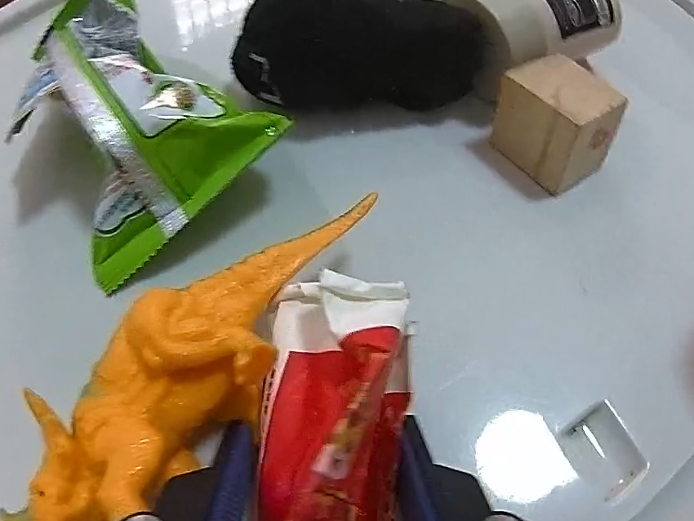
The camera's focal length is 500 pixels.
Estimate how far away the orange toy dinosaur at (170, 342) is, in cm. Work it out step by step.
Real span ≈ 3.3 cm
Endpoints: (138, 298), (228, 420)
Span in the image = sqrt((228 - 138)^2 + (420 - 298)^2) = 152 px
Depth = focal length * real span / span in the image = 500 * 3.3 / 152 = 10.9 cm
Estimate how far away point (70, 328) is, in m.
0.14
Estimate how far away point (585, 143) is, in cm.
14.5
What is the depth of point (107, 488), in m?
0.09
